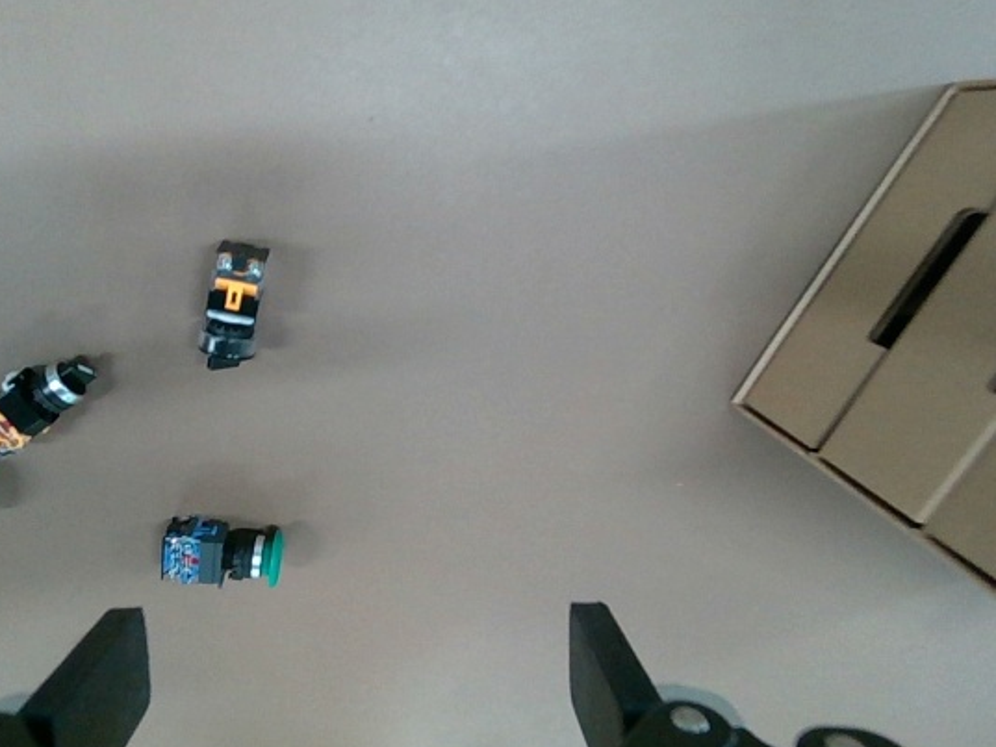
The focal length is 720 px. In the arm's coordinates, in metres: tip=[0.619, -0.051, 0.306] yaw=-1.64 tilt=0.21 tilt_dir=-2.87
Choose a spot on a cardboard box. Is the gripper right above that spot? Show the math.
Cardboard box: pixel (904, 371)
Spot straight below the gripper: (349, 301)
Offset right in the picture: about 0.300 m
Offset up in the picture: about -0.024 m
Picture right, in the arm's axes = (cos(yaw), sin(yaw)) = (cos(-1.64), sin(-1.64)) = (-0.069, -0.998)
Picture up, in the arm's axes = (-sin(yaw), cos(yaw)) = (0.998, -0.069)
Move = offset right * picture right + offset up * picture up = 0.300 * (-0.069, -0.998) + (-0.024) * (0.998, -0.069) = (-0.045, -0.298) m
New position = tip + move = (0.619, -0.051) + (-0.045, -0.298) = (0.574, -0.349) m
Distance to move = sqrt((-0.045)^2 + (-0.298)^2) = 0.301 m
Lined up (within 0.02 m)? 0.301 >= 0.02, so no
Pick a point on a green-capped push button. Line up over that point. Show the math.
Green-capped push button: pixel (221, 553)
Spot straight below the gripper: (349, 301)
Offset right in the picture: about -0.091 m
Offset up in the picture: about -0.163 m
Picture right, in the arm's axes = (cos(yaw), sin(yaw)) = (cos(-1.64), sin(-1.64)) = (-0.069, -0.998)
Picture up, in the arm's axes = (-sin(yaw), cos(yaw)) = (0.998, -0.069)
Move = offset right * picture right + offset up * picture up = -0.091 * (-0.069, -0.998) + (-0.163) * (0.998, -0.069) = (-0.156, 0.102) m
New position = tip + move = (0.619, -0.051) + (-0.156, 0.102) = (0.463, 0.051) m
Distance to move = sqrt((-0.156)^2 + 0.102^2) = 0.186 m
Lined up before moving (within 0.02 m)? 0.186 >= 0.02, so no
